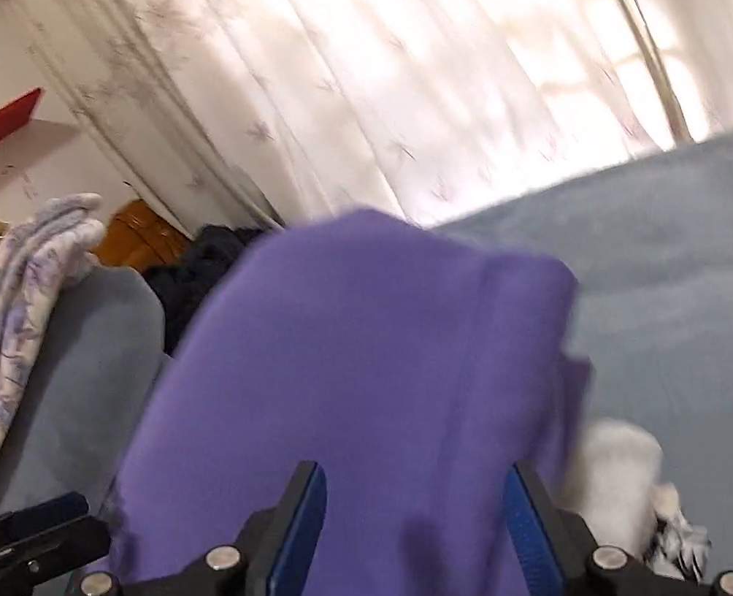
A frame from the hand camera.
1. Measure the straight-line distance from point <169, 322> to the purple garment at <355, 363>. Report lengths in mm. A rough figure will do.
931 millimeters.
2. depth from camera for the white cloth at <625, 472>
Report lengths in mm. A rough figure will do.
178 millimeters.
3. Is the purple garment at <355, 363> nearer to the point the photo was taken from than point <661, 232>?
Yes.
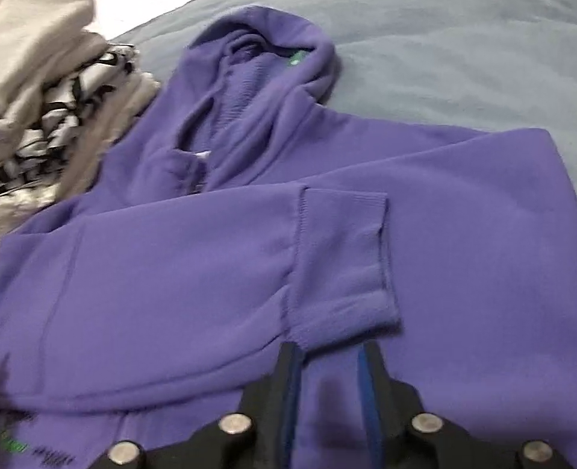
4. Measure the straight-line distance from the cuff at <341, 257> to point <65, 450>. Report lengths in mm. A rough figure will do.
208 millimeters.
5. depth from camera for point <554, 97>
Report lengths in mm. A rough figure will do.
239 millimeters.
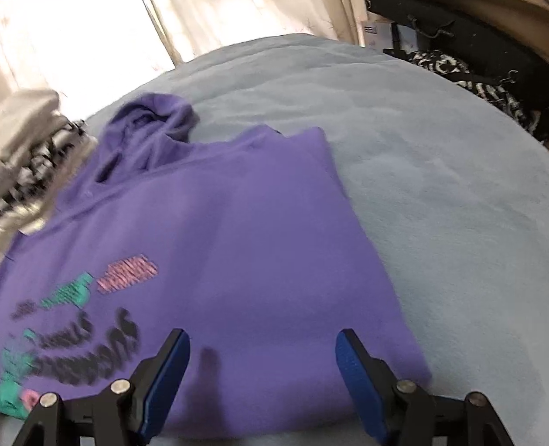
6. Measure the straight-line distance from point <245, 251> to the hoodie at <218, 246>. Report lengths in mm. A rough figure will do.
20 millimeters.
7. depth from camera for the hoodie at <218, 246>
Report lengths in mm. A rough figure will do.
167 millimeters.
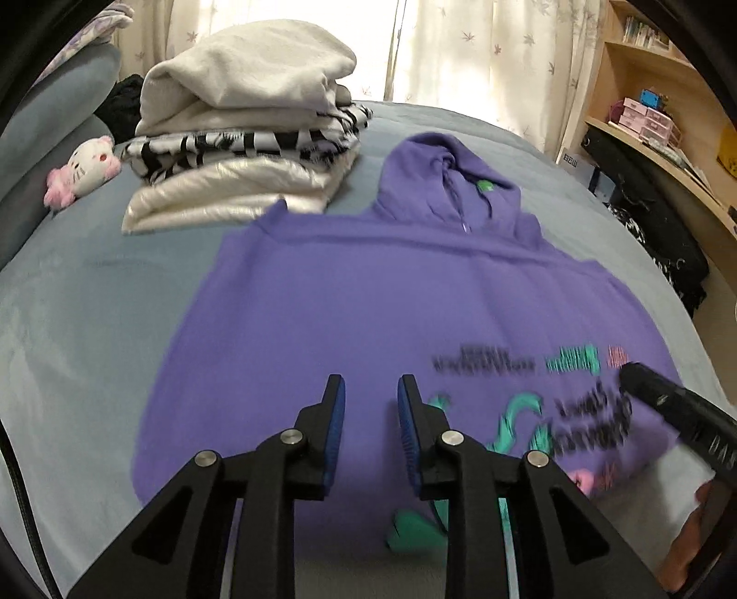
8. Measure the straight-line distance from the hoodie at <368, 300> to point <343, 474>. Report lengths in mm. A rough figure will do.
118 millimeters.
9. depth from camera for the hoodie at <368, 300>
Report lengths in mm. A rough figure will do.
201 millimeters.
